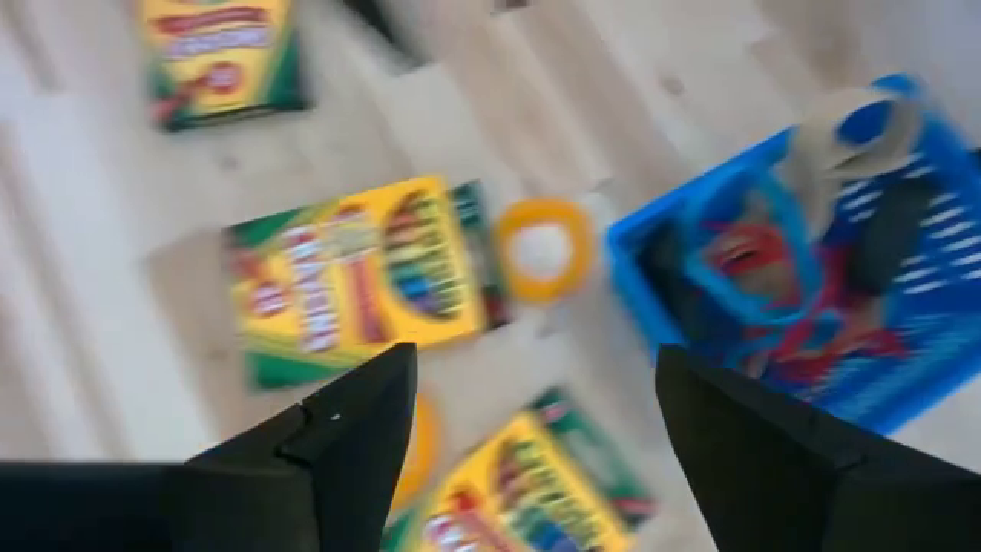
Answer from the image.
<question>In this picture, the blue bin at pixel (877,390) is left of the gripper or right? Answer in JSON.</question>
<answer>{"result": "right"}</answer>
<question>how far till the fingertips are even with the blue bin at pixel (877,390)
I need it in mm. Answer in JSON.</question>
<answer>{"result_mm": 71}</answer>
